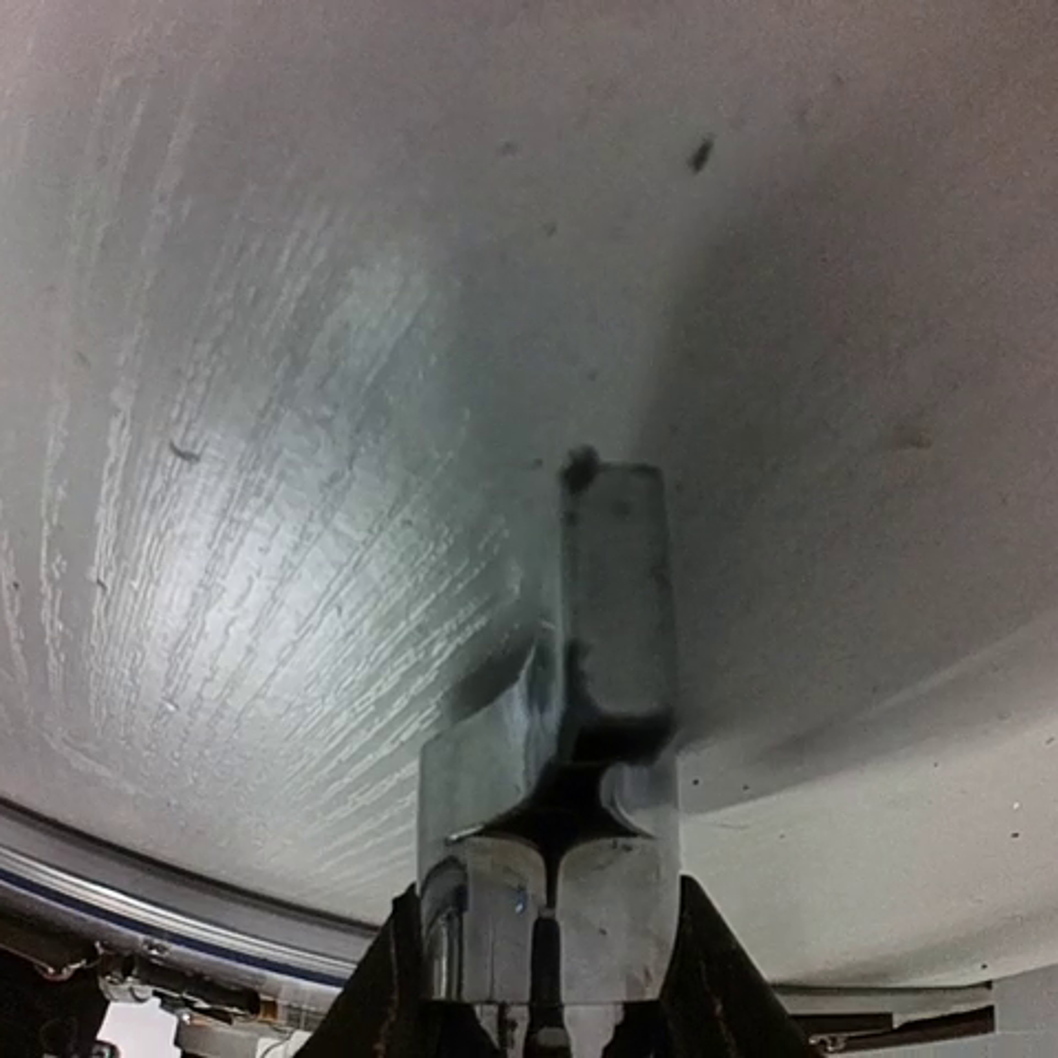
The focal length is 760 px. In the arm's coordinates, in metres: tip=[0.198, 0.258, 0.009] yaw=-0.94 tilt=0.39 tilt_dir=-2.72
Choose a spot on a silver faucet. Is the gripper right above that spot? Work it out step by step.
Silver faucet: pixel (620, 596)
Going straight down, the gripper lands at: (572, 810)
Error right in the image: about 0.003 m
Error up in the image: about 0.057 m
Image right, in the arm's axes = (cos(yaw), sin(yaw)) = (cos(-0.94), sin(-0.94)) = (0.590, -0.808)
Image up, in the arm's axes = (-sin(yaw), cos(yaw)) = (0.808, 0.590)
Move = error right * image right + error up * image up = 0.003 * (0.590, -0.808) + 0.057 * (0.808, 0.590) = (0.048, 0.031) m
Goal = tip + move = (0.198, 0.258) + (0.048, 0.031) = (0.246, 0.289) m
Distance to move = sqrt(0.048^2 + 0.031^2) = 0.057 m
Lined up (within 0.02 m)? 0.057 >= 0.02, so no
